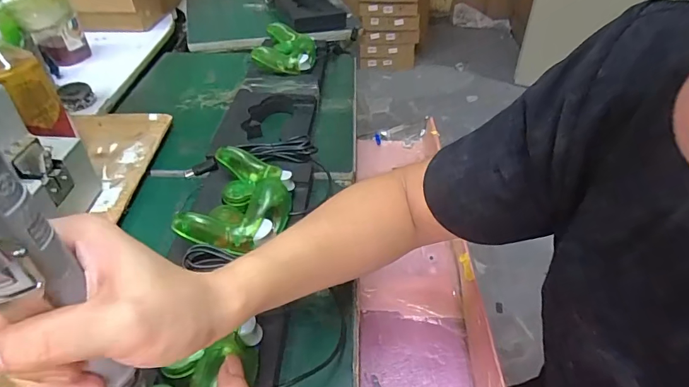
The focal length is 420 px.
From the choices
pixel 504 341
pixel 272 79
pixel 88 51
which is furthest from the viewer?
pixel 504 341

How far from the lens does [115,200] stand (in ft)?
1.71

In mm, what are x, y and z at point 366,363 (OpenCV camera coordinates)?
(24, 191, 473)

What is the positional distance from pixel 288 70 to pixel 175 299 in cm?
58.3

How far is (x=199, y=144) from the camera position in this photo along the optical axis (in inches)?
25.20

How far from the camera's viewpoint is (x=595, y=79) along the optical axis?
23.9 cm

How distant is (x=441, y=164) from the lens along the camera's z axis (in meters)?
0.36

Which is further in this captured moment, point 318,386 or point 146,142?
point 146,142

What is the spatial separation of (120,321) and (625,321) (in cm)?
26.4

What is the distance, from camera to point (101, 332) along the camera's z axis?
18.1 cm

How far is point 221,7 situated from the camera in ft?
3.64

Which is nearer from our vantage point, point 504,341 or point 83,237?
point 83,237

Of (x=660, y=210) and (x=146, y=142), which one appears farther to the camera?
(x=146, y=142)

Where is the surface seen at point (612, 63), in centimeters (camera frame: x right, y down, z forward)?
(14.8, -7.2, 23.3)

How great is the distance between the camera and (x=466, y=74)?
2525 millimetres

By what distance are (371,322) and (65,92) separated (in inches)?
24.00

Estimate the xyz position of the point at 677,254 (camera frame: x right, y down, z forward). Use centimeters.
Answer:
(16.1, 2.9, 20.5)

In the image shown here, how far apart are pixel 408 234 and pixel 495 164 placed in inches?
4.97

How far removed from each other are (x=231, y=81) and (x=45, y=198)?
0.43 m

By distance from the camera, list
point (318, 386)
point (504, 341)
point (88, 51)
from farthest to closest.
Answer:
1. point (504, 341)
2. point (88, 51)
3. point (318, 386)

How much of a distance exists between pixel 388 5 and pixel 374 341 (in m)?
2.20

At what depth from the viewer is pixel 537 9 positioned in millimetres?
2216

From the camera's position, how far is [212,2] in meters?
1.11
